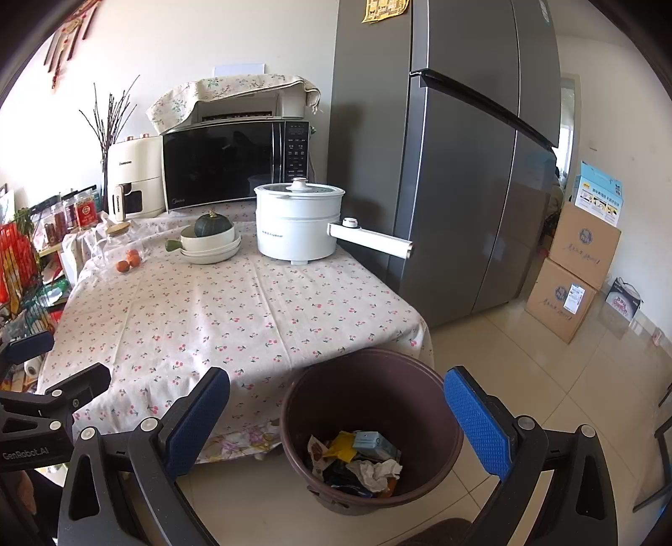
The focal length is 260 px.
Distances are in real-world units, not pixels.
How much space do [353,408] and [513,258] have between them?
2.967 ft

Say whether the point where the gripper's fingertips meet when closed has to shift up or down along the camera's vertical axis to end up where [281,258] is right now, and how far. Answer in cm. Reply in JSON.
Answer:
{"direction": "up", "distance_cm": 12.7}

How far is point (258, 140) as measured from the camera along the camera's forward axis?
62.9 cm

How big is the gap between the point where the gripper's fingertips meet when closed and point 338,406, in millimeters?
379

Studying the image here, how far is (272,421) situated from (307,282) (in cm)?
29.6

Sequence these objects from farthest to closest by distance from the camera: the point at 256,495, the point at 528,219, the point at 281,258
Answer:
1. the point at 528,219
2. the point at 281,258
3. the point at 256,495

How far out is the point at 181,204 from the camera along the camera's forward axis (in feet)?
2.081

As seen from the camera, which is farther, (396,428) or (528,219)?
(528,219)

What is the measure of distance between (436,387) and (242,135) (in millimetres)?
778

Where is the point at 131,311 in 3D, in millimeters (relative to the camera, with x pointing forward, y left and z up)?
(412, 427, -32)

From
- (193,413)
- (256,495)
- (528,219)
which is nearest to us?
(193,413)

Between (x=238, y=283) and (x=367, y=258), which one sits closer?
(x=238, y=283)

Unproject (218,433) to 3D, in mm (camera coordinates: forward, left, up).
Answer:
(347, 194, -225)

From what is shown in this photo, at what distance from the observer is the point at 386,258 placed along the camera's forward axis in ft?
2.405

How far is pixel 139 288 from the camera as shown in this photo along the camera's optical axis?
0.484 meters

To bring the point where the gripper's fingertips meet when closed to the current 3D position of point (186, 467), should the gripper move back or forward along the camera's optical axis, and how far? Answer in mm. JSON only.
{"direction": "back", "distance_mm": 68}

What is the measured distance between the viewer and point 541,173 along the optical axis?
72.6 centimetres

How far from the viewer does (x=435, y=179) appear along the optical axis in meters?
0.554

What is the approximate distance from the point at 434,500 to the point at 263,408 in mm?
437

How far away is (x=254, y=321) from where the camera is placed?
0.418 meters

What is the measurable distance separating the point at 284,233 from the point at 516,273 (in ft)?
3.364

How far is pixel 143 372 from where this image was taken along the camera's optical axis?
296 mm

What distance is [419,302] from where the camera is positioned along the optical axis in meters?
0.759

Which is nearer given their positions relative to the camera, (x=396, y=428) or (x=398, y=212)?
(x=396, y=428)

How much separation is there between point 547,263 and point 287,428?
126.4cm

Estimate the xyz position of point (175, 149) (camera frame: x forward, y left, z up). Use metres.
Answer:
(0.538, 0.457, 0.411)

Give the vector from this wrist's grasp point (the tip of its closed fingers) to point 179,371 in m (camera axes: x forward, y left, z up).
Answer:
(0.184, 0.229, -0.073)
